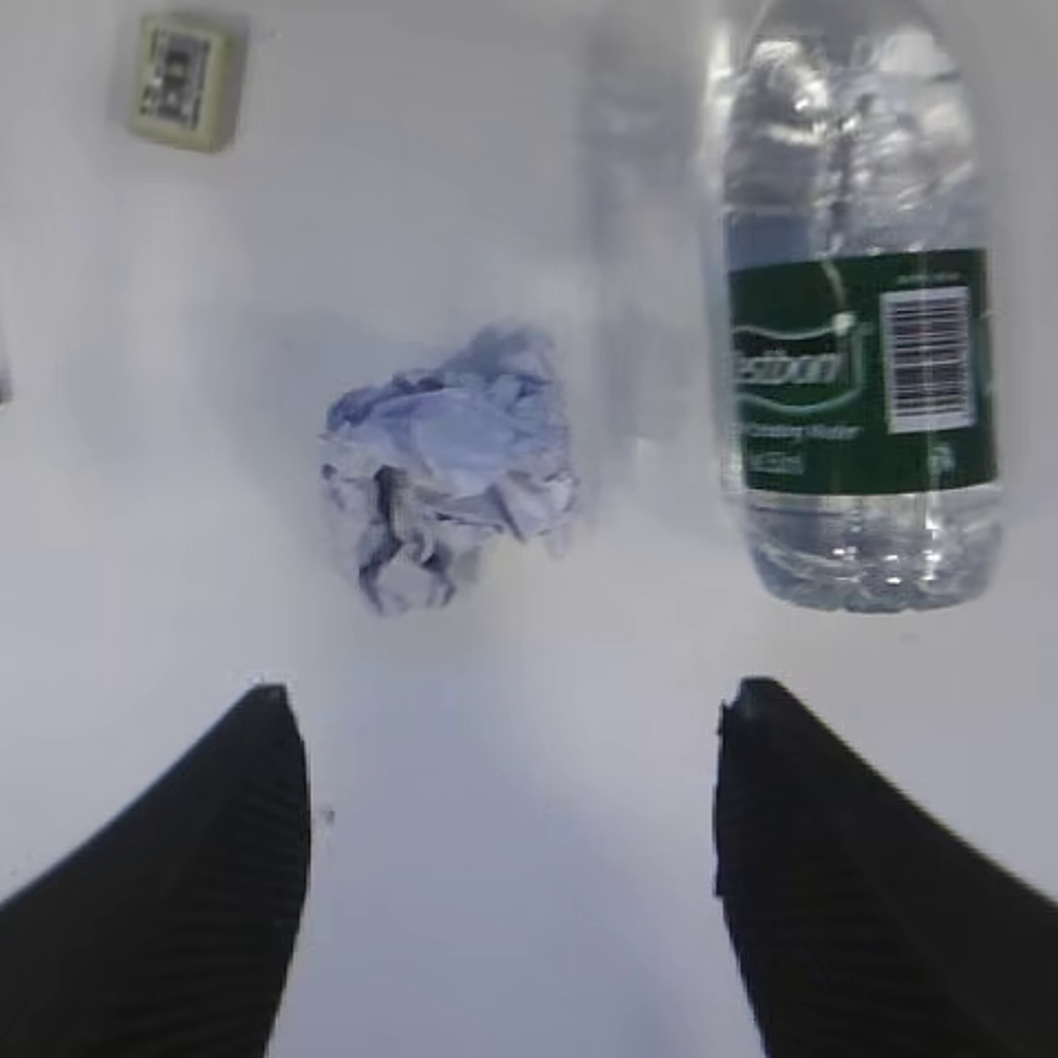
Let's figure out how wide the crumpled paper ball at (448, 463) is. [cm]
It's about 6.9 centimeters across.
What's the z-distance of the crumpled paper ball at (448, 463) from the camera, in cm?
Roughly 23.7 centimeters from the viewpoint.
